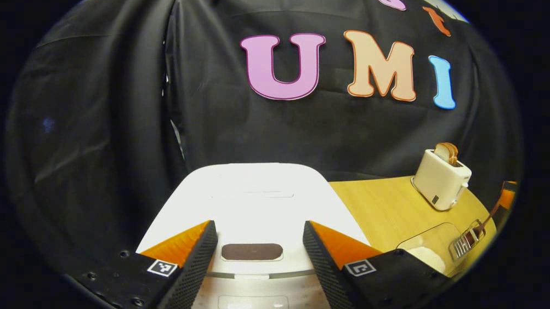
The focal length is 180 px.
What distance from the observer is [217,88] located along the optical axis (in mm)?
593

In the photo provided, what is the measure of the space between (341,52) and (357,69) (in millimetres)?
90

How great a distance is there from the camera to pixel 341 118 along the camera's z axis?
59.8cm

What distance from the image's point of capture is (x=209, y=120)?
63.3 centimetres

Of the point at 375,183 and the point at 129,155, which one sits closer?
the point at 129,155

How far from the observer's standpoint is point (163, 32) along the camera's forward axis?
16.22 inches

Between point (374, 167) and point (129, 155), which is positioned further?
point (374, 167)

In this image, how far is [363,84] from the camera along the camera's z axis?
53.3cm

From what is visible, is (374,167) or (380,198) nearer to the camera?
(380,198)

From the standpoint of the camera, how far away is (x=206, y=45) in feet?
1.73

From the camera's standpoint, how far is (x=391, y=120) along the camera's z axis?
57.0 centimetres

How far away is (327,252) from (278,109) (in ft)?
1.88

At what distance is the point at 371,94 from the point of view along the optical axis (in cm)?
54.5

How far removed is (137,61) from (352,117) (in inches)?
31.93

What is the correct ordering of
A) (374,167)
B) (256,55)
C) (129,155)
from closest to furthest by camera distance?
(129,155)
(256,55)
(374,167)

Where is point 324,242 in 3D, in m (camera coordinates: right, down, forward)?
(0.038, 0.074, 0.112)

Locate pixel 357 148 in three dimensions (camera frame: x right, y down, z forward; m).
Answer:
(0.327, -0.024, 0.638)

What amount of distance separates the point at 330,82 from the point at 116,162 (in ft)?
2.54

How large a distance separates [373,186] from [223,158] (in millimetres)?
609

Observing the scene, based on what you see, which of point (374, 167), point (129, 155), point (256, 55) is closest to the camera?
point (129, 155)

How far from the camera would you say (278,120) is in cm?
62.5

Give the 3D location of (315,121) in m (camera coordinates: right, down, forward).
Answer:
(0.146, -0.135, 0.613)

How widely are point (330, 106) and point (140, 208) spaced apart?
2.733 feet
